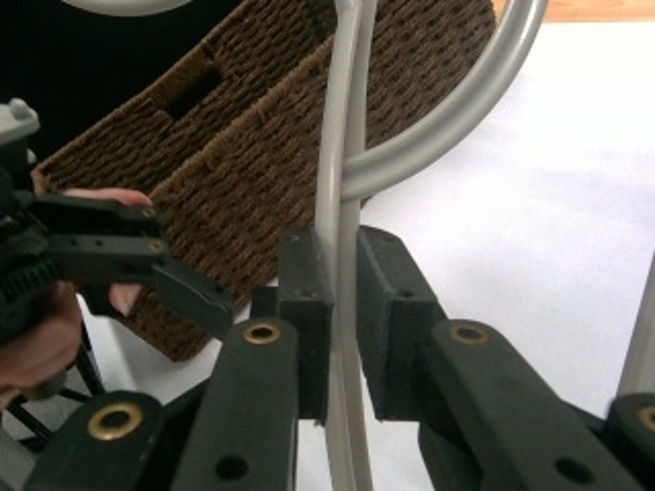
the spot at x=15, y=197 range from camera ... 7 inches
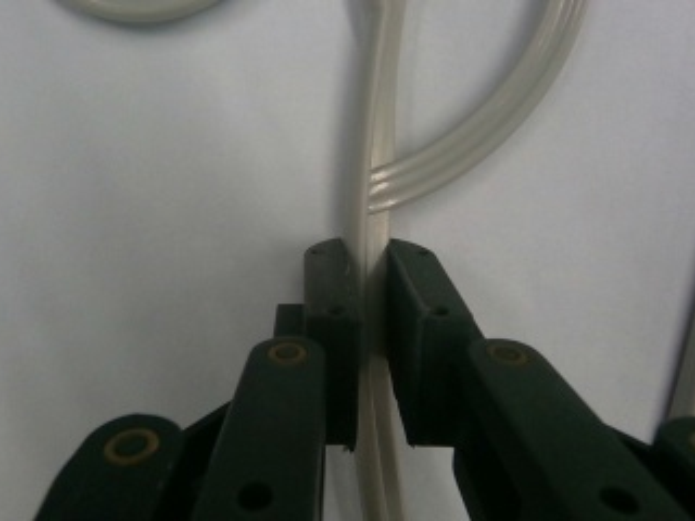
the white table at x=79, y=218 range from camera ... 4 inches
